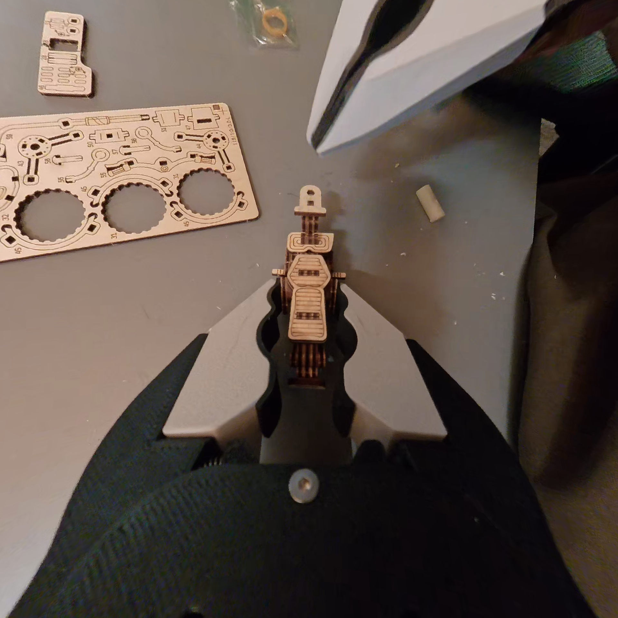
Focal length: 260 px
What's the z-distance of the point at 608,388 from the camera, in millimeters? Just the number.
122
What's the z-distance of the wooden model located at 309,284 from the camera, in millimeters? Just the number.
115
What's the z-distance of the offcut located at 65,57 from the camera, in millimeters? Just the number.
166
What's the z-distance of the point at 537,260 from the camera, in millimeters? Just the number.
182
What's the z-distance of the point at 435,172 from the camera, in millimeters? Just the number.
198
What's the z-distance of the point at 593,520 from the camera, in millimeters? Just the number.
107
